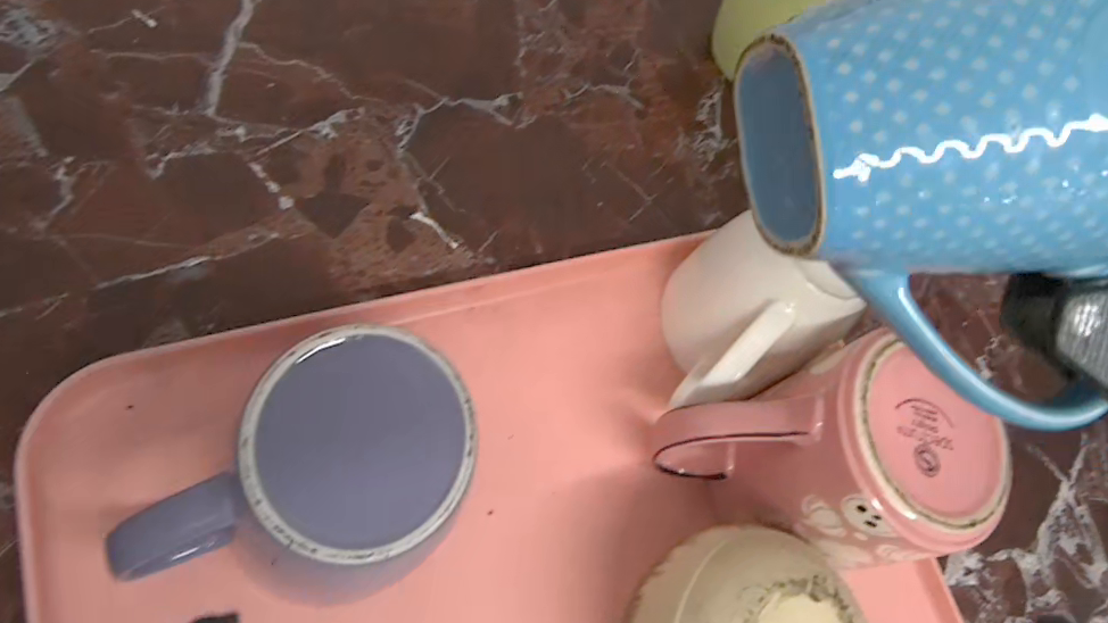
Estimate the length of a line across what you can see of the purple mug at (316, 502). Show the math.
Real span ≈ 6.6 cm
Opposite edges: (239, 428), (395, 579)
Span in the image = √((395 - 239)² + (579 - 428)²) = 217 px
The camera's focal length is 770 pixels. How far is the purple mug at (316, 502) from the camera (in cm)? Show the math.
Depth = focal length · real span / span in the image = 770 · 6.6 / 217 = 23.4 cm
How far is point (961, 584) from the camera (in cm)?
42.7
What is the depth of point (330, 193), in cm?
37.6
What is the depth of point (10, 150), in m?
0.328
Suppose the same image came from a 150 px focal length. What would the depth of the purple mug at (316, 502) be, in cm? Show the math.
Depth = focal length · real span / span in the image = 150 · 6.6 / 217 = 4.6 cm
